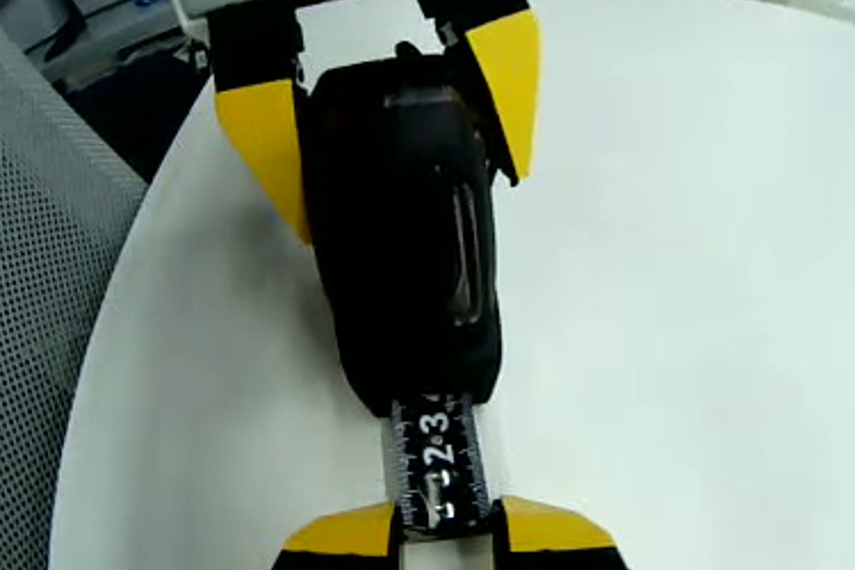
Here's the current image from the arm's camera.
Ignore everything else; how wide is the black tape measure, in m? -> About 0.022 m.
